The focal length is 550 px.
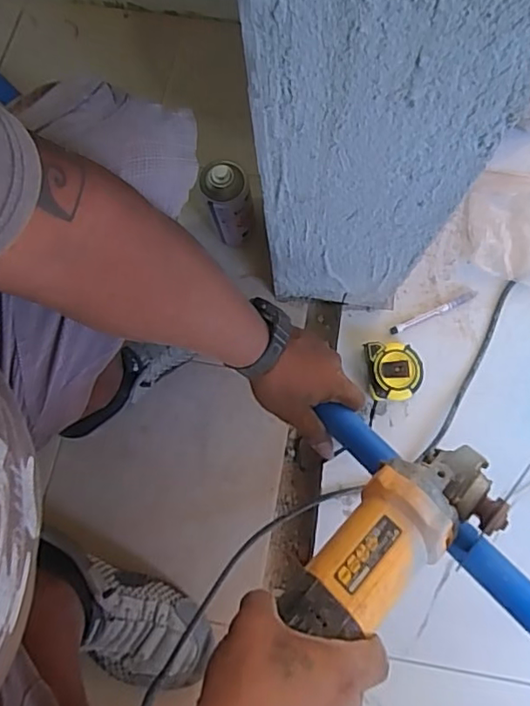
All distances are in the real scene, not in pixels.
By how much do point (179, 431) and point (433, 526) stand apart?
0.429 m

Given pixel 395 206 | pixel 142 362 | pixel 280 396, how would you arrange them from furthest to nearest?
1. pixel 142 362
2. pixel 280 396
3. pixel 395 206

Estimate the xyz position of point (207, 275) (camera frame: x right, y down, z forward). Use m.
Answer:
(-0.043, -0.061, 0.411)

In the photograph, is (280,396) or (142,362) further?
(142,362)

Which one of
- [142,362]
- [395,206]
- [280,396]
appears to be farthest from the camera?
[142,362]

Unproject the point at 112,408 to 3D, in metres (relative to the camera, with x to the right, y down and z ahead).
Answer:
(-0.190, 0.060, 0.725)

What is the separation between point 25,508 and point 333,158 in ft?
0.972

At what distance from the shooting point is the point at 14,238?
281mm

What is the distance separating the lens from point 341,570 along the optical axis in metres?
0.429

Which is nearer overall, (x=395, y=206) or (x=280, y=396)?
(x=395, y=206)

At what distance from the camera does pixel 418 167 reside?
0.359 metres

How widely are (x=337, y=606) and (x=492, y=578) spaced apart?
17.0 cm

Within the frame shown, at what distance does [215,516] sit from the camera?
77.6cm

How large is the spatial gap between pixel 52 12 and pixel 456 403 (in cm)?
94.0

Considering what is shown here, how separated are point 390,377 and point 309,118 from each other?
45.3 cm

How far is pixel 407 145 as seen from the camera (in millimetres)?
332

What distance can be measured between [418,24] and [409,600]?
66.3cm

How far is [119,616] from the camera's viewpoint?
2.225 feet

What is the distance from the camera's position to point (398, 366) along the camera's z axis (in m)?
0.714

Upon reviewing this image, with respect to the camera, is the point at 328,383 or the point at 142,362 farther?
the point at 142,362

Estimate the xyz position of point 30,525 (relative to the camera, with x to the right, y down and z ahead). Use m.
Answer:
(-0.143, 0.099, 0.371)

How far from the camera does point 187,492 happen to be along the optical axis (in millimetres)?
783

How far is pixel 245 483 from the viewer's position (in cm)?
78.0
